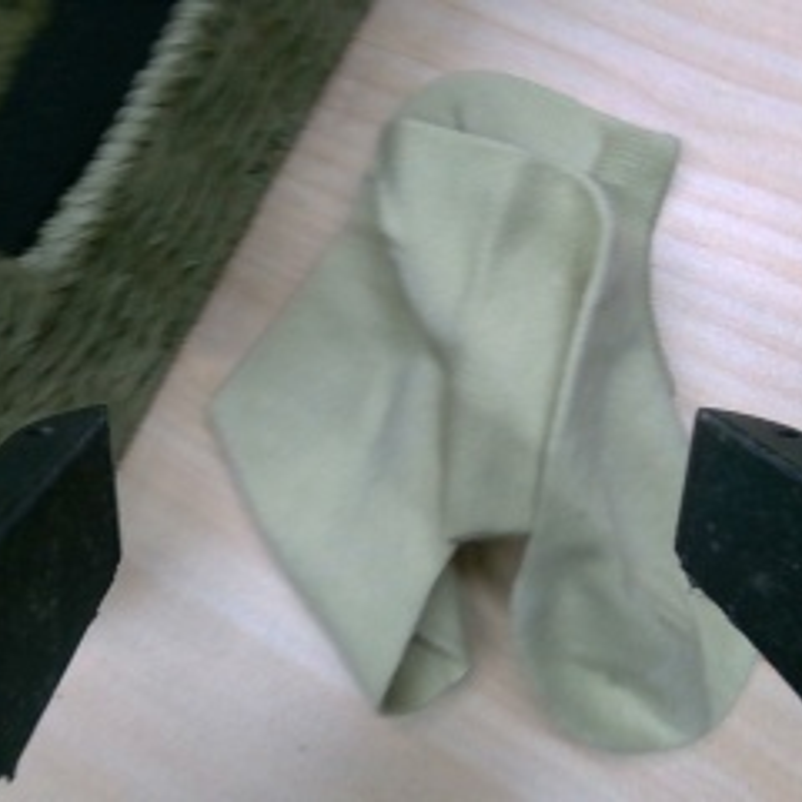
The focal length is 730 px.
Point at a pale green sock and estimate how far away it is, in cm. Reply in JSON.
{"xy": [479, 416], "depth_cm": 16.9}
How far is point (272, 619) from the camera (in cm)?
18.7
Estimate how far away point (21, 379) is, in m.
0.14
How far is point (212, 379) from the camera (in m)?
0.20
